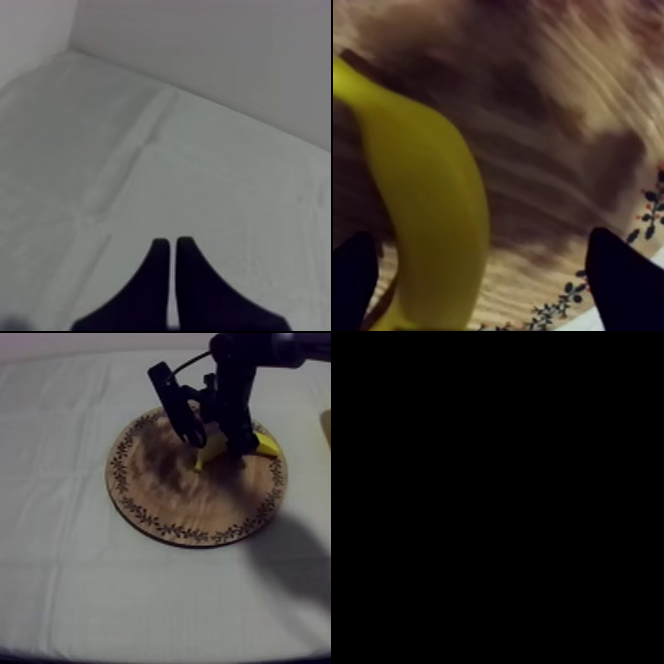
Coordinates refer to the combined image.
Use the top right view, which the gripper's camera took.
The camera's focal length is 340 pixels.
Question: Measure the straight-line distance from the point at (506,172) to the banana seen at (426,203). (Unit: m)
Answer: The direct distance between the point at (506,172) and the banana seen at (426,203) works out to 0.042 m.

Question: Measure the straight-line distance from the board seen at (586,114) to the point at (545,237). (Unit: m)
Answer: The direct distance between the board seen at (586,114) and the point at (545,237) works out to 0.056 m.

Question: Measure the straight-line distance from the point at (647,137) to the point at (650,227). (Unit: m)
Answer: The direct distance between the point at (647,137) and the point at (650,227) works out to 0.047 m.

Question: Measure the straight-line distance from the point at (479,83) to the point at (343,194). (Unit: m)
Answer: The direct distance between the point at (479,83) and the point at (343,194) works out to 0.066 m.

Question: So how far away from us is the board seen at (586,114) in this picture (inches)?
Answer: Relative to the camera, the board seen at (586,114) sits at a depth of 4.9 in.

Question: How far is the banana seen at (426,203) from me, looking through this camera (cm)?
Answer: The camera sees the banana seen at (426,203) at a depth of 9.6 cm.

